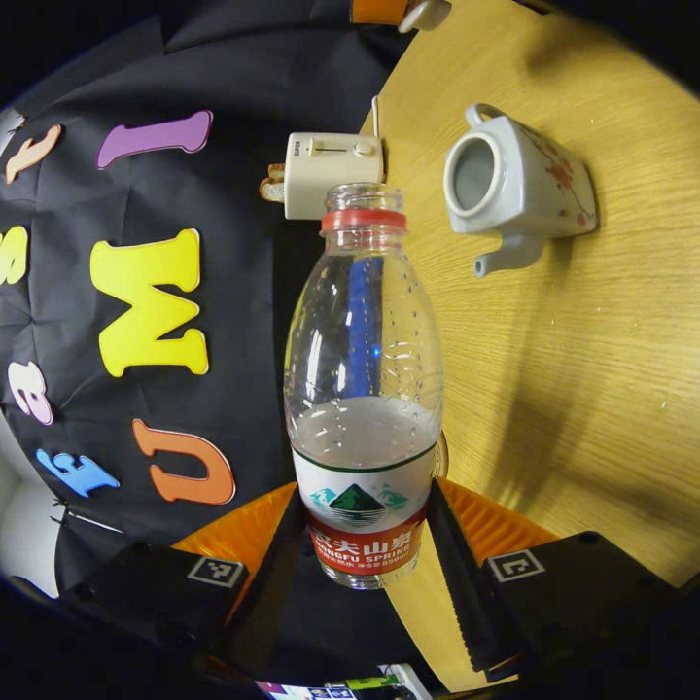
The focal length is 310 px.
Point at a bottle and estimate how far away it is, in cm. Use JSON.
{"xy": [364, 358], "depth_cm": 8.8}
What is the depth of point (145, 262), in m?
0.50
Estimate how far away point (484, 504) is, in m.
0.10
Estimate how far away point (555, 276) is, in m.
0.17
